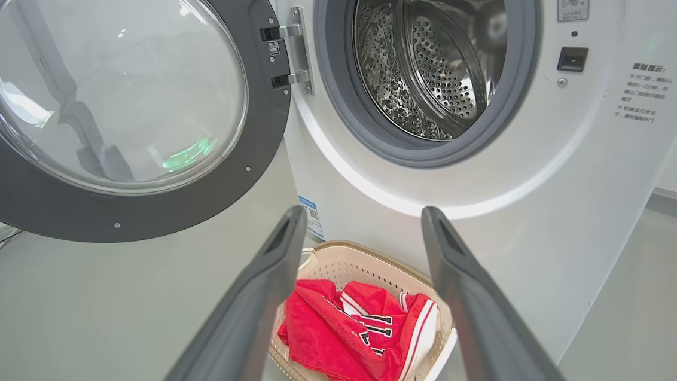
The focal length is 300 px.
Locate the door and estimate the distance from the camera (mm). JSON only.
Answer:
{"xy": [118, 93], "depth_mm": 375}

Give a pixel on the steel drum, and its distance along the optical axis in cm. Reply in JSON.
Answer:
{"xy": [436, 63], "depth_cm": 75.6}

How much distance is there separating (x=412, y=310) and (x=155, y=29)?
21.02 inches

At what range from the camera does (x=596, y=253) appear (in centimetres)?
30.7

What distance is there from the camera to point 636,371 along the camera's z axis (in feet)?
1.362

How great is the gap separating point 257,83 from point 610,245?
527 millimetres

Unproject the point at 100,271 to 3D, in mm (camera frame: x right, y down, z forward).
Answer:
(-664, 227, 818)

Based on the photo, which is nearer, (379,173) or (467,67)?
(379,173)

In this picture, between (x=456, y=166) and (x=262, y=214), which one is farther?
(x=262, y=214)

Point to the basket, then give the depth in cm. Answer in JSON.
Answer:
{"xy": [352, 261], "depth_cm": 54.6}

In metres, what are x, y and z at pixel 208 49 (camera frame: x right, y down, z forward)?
(-0.174, -0.188, 0.412)

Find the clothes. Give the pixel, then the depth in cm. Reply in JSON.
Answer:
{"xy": [352, 332], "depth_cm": 43.6}

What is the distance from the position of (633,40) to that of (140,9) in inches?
19.74

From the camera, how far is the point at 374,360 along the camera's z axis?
414 mm

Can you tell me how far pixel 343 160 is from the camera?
0.562 metres

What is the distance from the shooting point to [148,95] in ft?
1.289

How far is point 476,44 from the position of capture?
69.1cm

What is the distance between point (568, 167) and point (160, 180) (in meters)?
0.514

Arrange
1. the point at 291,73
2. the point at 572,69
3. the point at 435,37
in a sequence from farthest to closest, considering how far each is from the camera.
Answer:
1. the point at 435,37
2. the point at 291,73
3. the point at 572,69

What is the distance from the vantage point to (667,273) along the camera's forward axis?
0.562 meters

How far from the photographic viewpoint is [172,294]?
2.339ft
